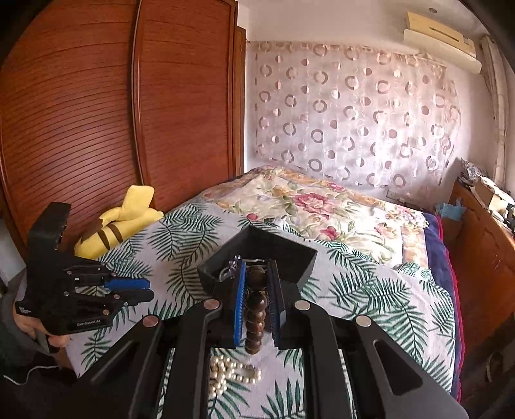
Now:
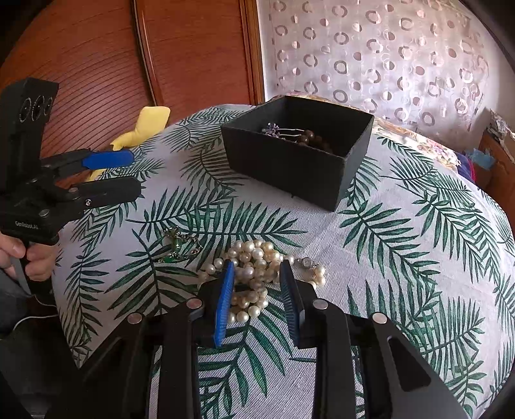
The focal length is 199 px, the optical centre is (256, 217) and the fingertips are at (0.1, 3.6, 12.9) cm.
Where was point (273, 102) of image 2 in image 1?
[240, 226]
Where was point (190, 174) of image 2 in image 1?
[173, 289]
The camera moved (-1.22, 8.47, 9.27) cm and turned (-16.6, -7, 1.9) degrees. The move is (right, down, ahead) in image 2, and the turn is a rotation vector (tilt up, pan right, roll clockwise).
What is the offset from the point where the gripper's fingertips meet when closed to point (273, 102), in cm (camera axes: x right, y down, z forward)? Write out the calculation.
Same point in image 1: (240, 226)
Lens distortion: too large to triangulate
Depth by eye ≈ 22.6 cm
Right of the camera ≈ 2.2 cm
Down from the camera ≈ -14.9 cm
From the fingertips = (right, down, depth) − fingertips = (2.2, -14.9, 22.6) − (0.1, 3.6, 12.9) = (2.1, -18.5, 9.7) cm
Would closing now pinch that exact spot? no
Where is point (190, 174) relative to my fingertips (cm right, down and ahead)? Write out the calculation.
Same point in image 1: (173, 289)
Lens distortion: too large to triangulate
Depth by eye ≈ 23.1 cm
Right of the camera ≈ -8.2 cm
Down from the camera ≈ -5.3 cm
From the fingertips = (right, down, depth) − fingertips = (-8.2, -5.3, 23.1) − (0.1, 3.6, 12.9) = (-8.3, -8.9, 10.2) cm
Would closing now pinch that exact spot? no
